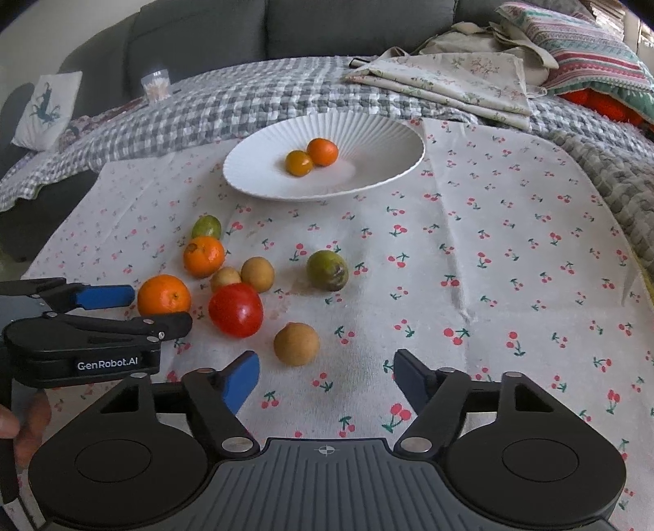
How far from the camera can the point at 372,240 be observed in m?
0.25

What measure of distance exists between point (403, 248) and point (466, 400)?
178 mm

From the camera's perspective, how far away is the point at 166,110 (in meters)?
0.45

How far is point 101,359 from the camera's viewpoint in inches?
4.46

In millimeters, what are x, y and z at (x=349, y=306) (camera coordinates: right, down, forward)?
(15, 16, 208)

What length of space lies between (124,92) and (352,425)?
1.33m

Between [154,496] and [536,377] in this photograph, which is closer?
[154,496]

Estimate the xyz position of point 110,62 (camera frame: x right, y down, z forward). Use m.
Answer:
(-0.864, -0.876, 0.736)

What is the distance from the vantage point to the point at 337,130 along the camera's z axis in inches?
13.93

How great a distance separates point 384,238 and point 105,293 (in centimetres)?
22.7

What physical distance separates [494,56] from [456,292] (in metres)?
0.52

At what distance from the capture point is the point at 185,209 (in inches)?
12.75

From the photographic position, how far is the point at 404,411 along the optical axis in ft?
0.52

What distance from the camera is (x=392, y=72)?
15.26 inches

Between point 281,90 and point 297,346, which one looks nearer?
point 297,346

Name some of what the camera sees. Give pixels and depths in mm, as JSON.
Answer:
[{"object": "brown round fruit", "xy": [296, 343], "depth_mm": 174}]

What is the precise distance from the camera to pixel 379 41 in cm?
64.4

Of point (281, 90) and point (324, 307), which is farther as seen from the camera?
point (281, 90)
